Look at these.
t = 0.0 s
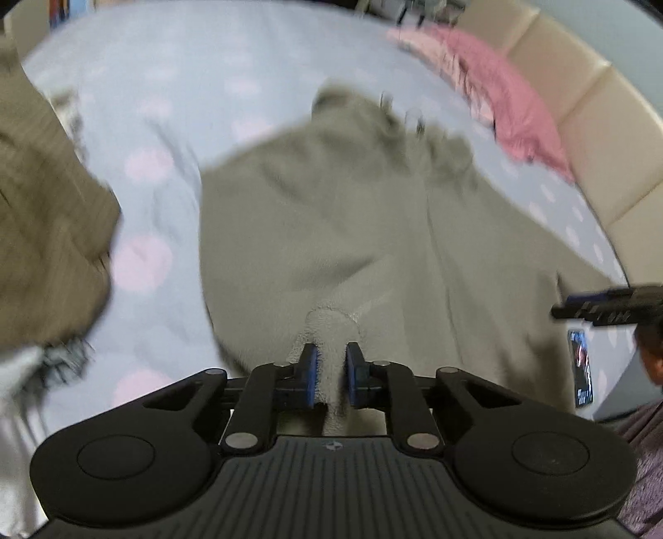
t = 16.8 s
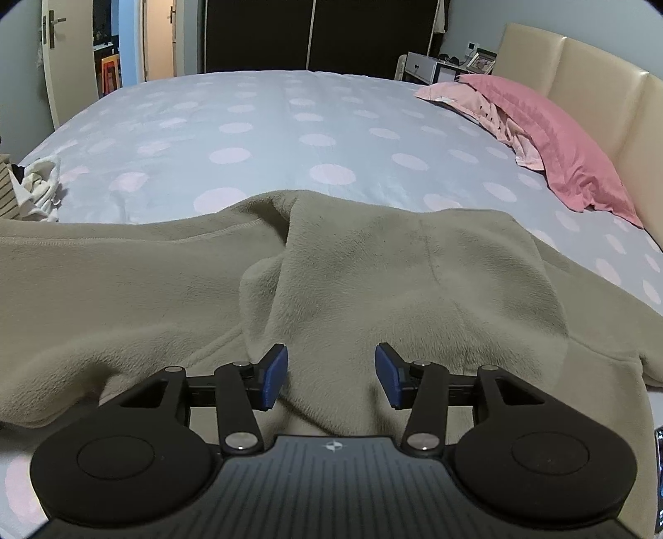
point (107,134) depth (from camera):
21.6 inches.
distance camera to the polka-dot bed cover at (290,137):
21.6 inches.
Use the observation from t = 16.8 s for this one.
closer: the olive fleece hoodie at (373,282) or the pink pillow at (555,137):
The olive fleece hoodie.
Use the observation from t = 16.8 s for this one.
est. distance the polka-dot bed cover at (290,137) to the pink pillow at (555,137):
27.1 inches.
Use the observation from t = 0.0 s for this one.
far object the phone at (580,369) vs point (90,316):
The phone at (580,369).
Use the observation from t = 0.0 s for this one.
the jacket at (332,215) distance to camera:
13.2 inches.
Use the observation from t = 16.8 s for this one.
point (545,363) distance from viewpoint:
7.8 inches.
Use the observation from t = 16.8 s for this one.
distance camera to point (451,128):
30.3 inches.
